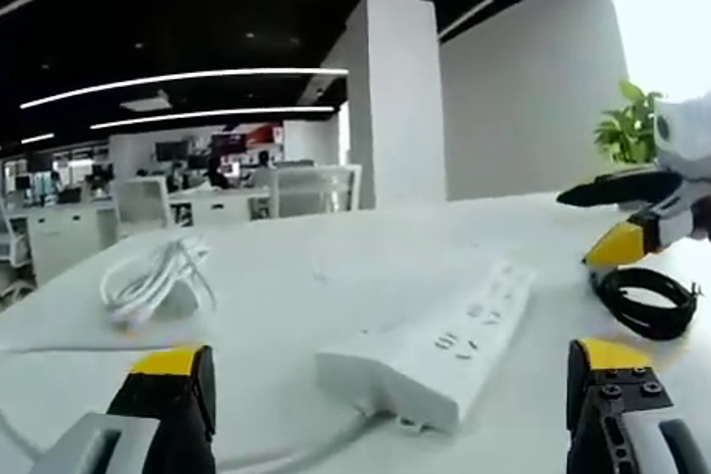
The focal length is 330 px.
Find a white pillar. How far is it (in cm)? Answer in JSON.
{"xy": [388, 45], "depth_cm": 261.8}
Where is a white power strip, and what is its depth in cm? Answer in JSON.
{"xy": [422, 370], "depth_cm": 14.3}
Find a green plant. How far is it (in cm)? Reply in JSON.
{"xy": [625, 135], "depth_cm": 74.1}
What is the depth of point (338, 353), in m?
0.17
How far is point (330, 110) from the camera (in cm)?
490.7
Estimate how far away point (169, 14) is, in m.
2.55
